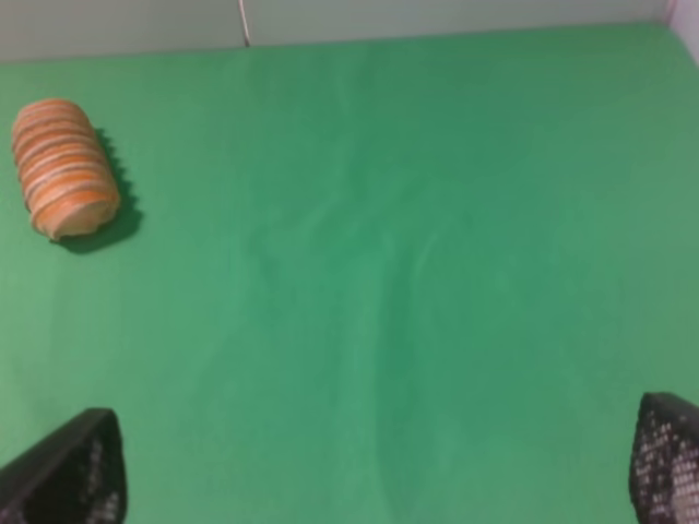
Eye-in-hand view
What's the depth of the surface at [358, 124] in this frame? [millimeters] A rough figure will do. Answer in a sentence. The surface at [358, 124] is at a depth of 579 millimetres.
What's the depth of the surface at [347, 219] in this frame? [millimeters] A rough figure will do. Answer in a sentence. The camera is separated from the surface at [347, 219] by 501 millimetres.
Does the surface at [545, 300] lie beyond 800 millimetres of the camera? No
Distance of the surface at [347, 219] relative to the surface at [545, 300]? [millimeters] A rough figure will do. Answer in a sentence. The segment joining the surface at [545, 300] and the surface at [347, 219] has a length of 156 millimetres.
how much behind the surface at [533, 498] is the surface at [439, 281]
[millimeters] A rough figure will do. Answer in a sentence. Seen from the camera, the surface at [439, 281] lies further off than the surface at [533, 498] by about 105 millimetres.
